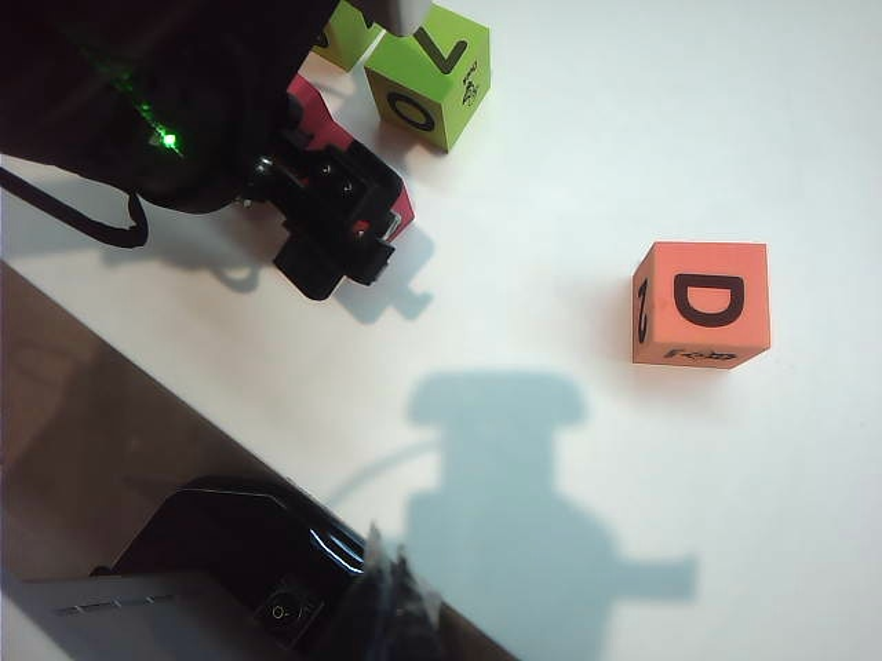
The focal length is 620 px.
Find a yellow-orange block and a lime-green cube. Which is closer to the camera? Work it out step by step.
Yellow-orange block: pixel (699, 292), depth ≈ 29.1 cm
Lime-green cube: pixel (430, 76), depth ≈ 33.0 cm
Depths: 29.1 < 33.0
Answer: yellow-orange block
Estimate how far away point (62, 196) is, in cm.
39.0
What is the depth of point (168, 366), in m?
0.36
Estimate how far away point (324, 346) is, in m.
0.35
